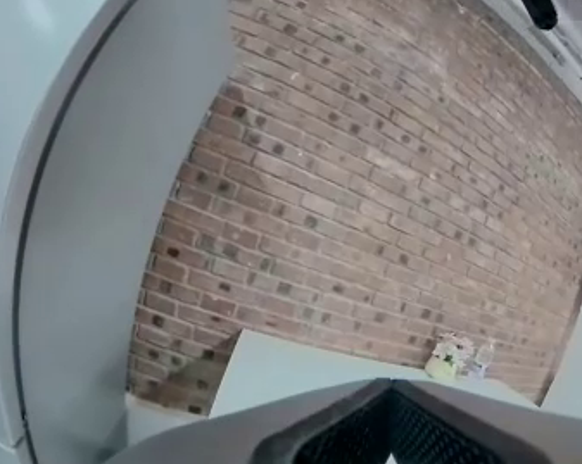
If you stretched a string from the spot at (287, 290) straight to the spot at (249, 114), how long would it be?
Roughly 58.7 cm.

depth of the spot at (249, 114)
Roughly 86.4 cm.

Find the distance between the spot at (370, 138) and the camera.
Roughly 87.9 cm.

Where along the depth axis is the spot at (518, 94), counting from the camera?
Roughly 90.8 cm.

